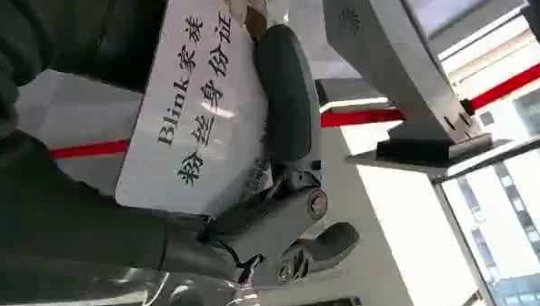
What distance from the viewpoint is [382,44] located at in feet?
3.83

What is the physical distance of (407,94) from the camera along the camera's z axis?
1.13 meters

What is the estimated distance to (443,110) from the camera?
1134 mm

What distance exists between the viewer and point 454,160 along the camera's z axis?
3.231 feet

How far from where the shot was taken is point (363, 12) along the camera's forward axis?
1194 mm

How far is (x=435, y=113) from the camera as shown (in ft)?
3.58

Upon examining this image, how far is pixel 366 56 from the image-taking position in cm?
122.1

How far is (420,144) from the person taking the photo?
112.6 cm

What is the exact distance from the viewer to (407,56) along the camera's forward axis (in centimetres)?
118.2
